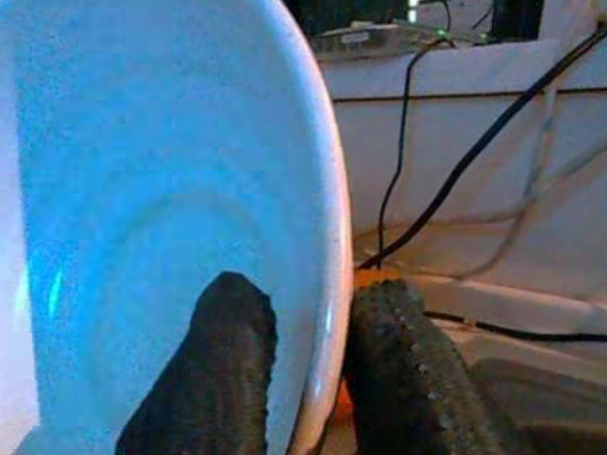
Question: Quick one: depth of the surface at (x=465, y=396)? Give it in centimeters.
Answer: 6.9 cm

Question: Need to know the nearer one: the surface at (x=380, y=260) or the surface at (x=198, y=58).
Answer: The surface at (x=198, y=58)

Question: How far is the surface at (x=380, y=260) to the surface at (x=465, y=396)? Give it in centimeters.
Answer: 47.6 cm

Question: Find the depth of the surface at (x=540, y=101). Give it in centimeters.
Answer: 45.8 cm

